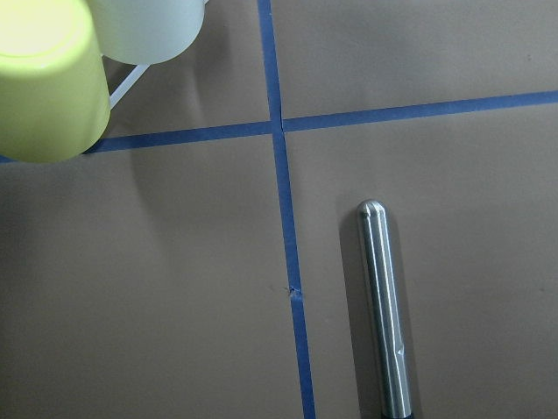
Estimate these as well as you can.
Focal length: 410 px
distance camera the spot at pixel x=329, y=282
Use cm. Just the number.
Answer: 32.7
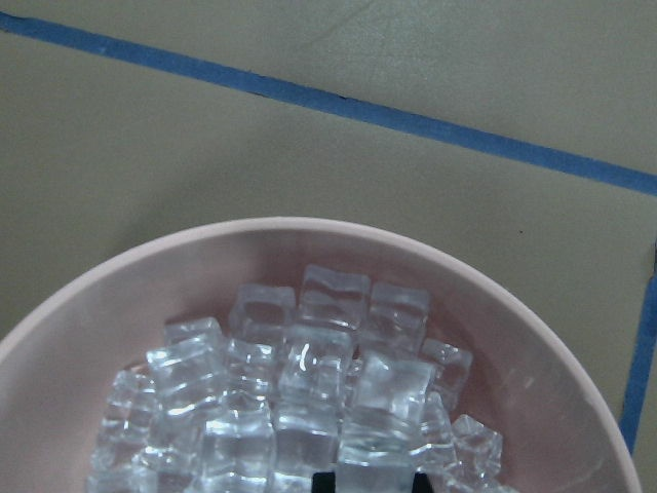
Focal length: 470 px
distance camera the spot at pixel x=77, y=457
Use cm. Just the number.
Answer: 17.8
